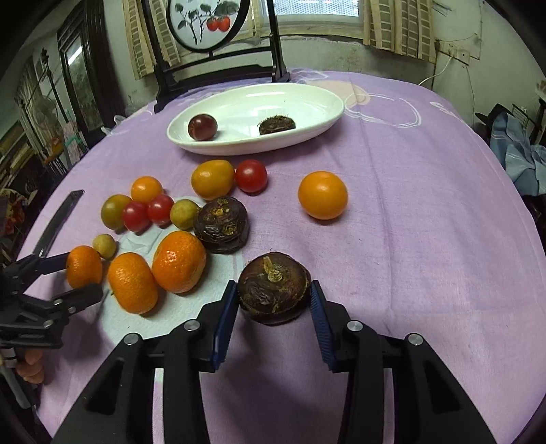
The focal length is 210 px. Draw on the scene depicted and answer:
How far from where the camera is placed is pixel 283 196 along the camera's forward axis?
186 millimetres

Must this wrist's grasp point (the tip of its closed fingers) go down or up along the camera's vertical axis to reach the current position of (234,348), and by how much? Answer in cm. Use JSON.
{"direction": "down", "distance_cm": 3.4}

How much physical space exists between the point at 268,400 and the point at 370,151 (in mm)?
254

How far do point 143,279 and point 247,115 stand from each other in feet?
0.939

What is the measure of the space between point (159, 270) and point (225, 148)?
0.134m

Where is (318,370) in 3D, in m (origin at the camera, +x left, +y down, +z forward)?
(-0.025, 0.078, 0.100)

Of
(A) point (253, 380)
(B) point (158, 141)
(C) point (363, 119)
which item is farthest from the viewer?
(B) point (158, 141)

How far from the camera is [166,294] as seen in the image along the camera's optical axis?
0.139 meters

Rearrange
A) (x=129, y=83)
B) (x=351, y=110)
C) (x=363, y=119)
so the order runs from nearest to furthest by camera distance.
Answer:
1. (x=363, y=119)
2. (x=351, y=110)
3. (x=129, y=83)

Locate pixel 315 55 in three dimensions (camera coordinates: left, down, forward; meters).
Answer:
(-0.203, -0.878, 0.751)

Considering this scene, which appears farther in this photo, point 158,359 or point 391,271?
point 391,271

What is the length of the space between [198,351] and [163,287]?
7.7cm

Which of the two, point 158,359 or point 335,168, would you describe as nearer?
point 158,359

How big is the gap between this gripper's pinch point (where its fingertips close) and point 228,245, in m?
0.048

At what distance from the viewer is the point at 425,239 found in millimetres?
138

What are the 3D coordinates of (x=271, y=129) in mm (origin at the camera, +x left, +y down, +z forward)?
(3, -117, 218)

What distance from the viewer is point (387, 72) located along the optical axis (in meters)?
0.697

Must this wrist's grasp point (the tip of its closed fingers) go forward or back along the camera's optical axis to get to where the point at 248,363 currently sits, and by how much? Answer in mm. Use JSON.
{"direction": "back", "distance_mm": 22}

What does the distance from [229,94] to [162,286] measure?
364mm

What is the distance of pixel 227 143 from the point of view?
0.184 metres

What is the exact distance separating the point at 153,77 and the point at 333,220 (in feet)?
5.087

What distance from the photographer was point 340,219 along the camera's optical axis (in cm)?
16.4

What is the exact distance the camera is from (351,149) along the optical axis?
220 millimetres

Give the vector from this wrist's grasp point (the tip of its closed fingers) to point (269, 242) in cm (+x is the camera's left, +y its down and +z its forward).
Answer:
(0.5, -2.9, 2.8)

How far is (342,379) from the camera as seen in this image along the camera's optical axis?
9.4 centimetres

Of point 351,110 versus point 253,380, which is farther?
point 351,110

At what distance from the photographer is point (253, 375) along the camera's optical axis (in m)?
0.102
